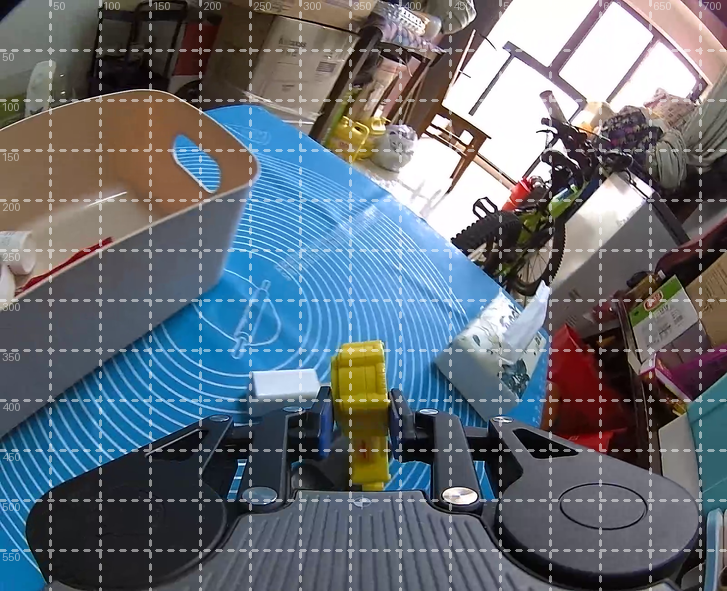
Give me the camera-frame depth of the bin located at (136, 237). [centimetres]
13.5 cm from the camera.
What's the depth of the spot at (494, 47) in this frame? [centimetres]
Maybe 178.5 cm.
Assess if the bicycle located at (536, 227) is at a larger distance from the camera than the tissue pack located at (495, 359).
Yep.
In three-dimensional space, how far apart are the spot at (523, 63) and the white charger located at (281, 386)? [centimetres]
Around 311.3 cm.
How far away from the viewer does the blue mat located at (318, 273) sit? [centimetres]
Close to 34.4 cm.
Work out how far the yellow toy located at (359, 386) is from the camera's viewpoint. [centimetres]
Looks like 12.1 cm.
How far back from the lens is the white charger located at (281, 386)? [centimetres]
I'd estimate 21.9 cm.
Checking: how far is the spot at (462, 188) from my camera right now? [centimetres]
Roughly 205.5 cm.
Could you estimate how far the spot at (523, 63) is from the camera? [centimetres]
197.0 cm.
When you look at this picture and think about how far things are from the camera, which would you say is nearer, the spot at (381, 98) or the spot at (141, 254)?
That's the spot at (141, 254).
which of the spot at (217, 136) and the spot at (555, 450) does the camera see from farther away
The spot at (217, 136), it's more distant.
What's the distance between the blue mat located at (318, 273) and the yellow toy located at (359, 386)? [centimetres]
Roughly 23.9 cm.
